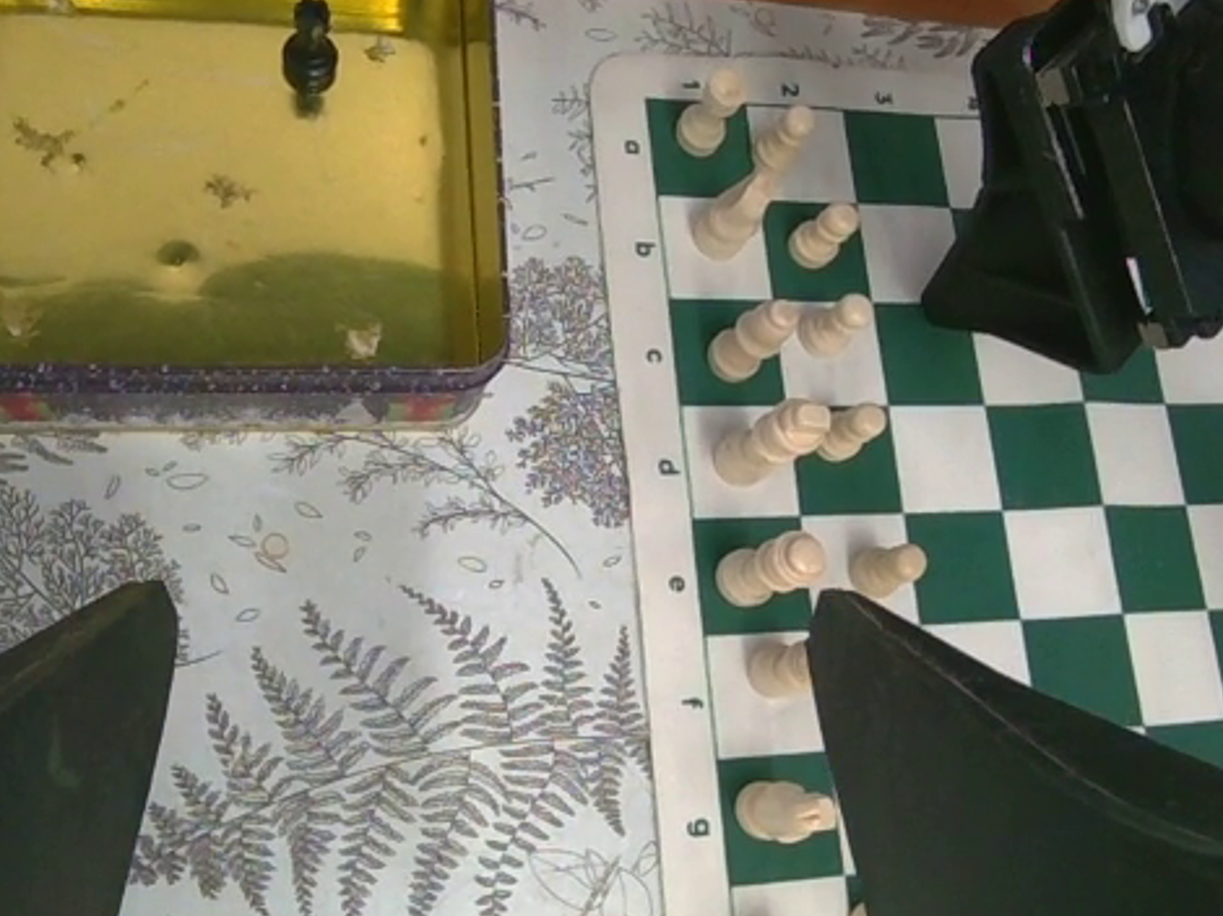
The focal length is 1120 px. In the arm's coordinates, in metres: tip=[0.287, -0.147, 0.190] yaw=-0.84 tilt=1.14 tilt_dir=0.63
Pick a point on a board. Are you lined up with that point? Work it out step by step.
Board: pixel (1094, 498)
Spot straight below the gripper: (378, 697)
Gap right in the image ≈ 0.243 m
Gap up in the image ≈ 0.069 m
Image right, in the arm's axes = (cos(yaw), sin(yaw)) = (cos(-0.84), sin(-0.84)) = (0.667, -0.745)
Image up, in the arm's axes = (-sin(yaw), cos(yaw)) = (0.745, 0.667)
Move = gap right · image right + gap up · image up = 0.243 · (0.667, -0.745) + 0.069 · (0.745, 0.667) = (0.213, -0.135) m
Goal = tip + move = (0.287, -0.147) + (0.213, -0.135) = (0.500, -0.282) m
Length of the move = √(0.213² + (-0.135)²) = 0.252 m
Lined up (within 0.02 m)? 0.252 ≥ 0.02, so no
